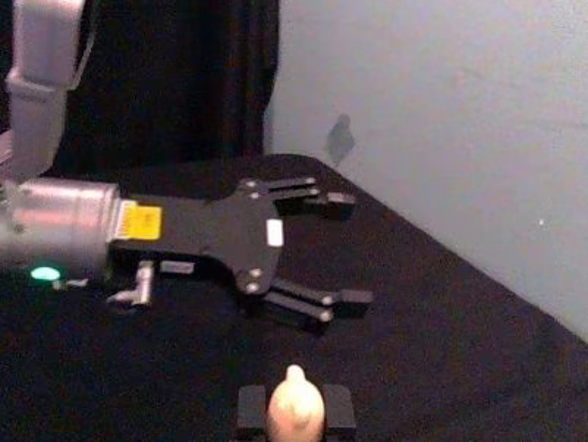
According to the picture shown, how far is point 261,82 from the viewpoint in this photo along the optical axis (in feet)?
3.05

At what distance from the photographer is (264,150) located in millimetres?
1001

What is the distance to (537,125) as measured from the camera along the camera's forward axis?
51.1cm

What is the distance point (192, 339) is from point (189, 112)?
1.832 feet

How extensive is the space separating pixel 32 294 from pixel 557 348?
44.0cm

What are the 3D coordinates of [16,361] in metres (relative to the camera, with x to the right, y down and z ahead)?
(-0.201, 0.102, 0.408)

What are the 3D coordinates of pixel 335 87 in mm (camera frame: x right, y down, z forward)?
(54, -180, 781)

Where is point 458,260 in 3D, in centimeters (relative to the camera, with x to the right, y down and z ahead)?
(16.7, 4.0, 59.8)

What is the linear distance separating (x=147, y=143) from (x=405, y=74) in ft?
1.49

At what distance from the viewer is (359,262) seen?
587 mm

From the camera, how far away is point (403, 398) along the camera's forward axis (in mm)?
418

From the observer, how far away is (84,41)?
23.5cm

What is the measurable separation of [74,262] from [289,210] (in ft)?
0.45

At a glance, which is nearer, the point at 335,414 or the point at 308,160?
the point at 335,414

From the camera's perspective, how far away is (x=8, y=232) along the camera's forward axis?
0.29 m

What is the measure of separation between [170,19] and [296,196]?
1.982 ft

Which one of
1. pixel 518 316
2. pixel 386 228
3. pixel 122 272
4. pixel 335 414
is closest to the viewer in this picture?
pixel 335 414

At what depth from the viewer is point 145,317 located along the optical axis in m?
0.47

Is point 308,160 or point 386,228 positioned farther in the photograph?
point 308,160

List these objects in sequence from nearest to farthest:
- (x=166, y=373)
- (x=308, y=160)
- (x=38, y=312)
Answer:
1. (x=166, y=373)
2. (x=38, y=312)
3. (x=308, y=160)

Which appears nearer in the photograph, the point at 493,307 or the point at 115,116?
the point at 493,307

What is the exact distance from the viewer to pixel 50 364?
40.9 cm

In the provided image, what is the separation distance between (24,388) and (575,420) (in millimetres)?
381
